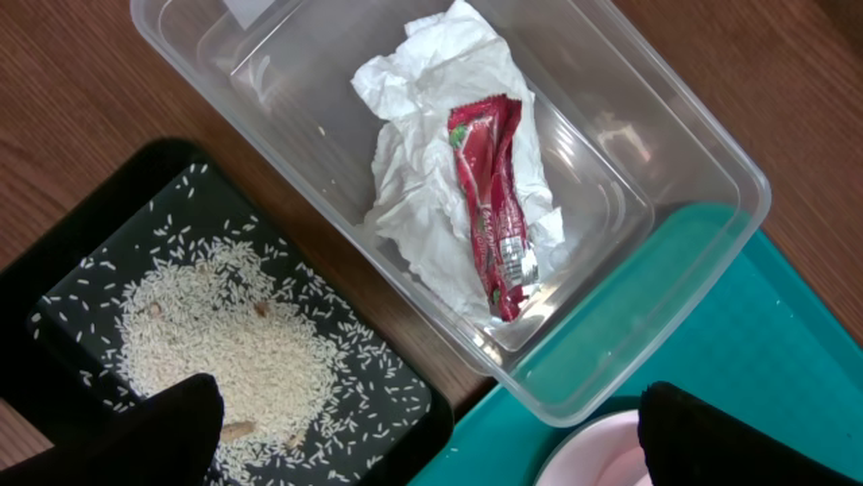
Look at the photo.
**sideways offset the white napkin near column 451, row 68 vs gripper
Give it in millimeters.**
Right by 12 mm.

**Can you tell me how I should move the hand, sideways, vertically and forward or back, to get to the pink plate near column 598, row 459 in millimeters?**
Right by 126 mm, then down by 222 mm, then forward by 156 mm.

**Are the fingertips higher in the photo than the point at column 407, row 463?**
Yes.

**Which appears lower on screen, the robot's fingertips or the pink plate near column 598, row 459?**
The pink plate near column 598, row 459.

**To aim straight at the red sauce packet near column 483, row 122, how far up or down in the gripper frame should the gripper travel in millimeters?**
Up by 20 mm.

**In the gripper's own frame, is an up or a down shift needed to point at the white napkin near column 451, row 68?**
Up.

